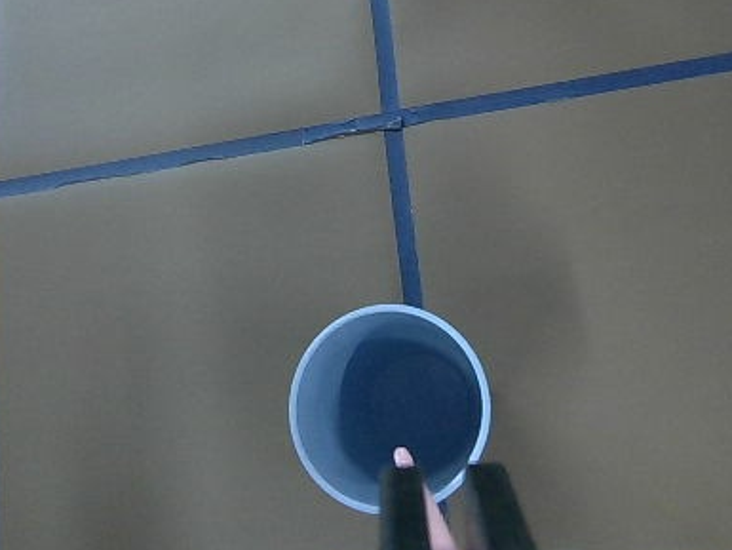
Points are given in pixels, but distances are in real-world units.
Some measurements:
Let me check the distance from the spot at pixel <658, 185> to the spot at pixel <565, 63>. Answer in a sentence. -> The distance from the spot at pixel <658, 185> to the spot at pixel <565, 63> is 0.079 m.
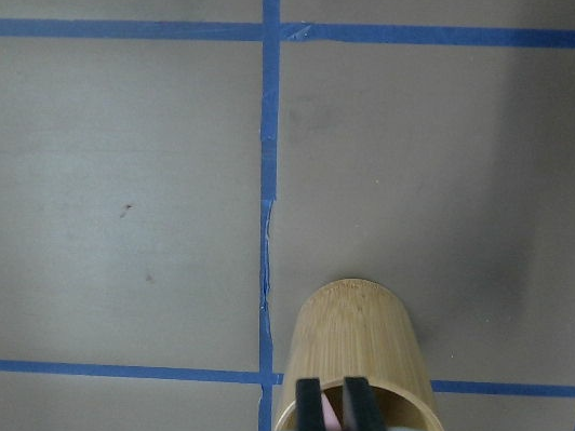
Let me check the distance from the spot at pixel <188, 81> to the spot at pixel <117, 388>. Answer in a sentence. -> The distance from the spot at pixel <188, 81> to the spot at pixel <117, 388> is 0.234 m.
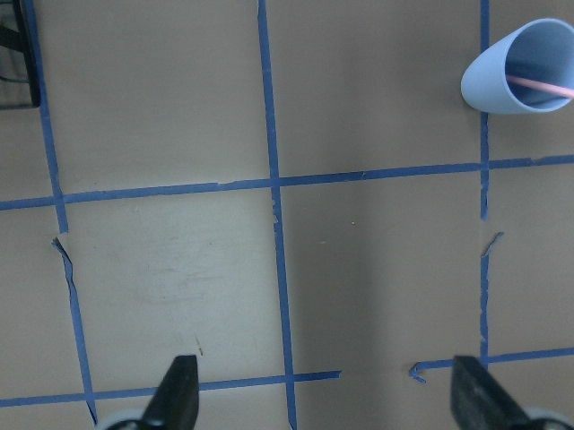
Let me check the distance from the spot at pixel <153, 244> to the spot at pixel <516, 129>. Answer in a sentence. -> The distance from the spot at pixel <153, 244> to the spot at pixel <516, 129> is 0.431 m.
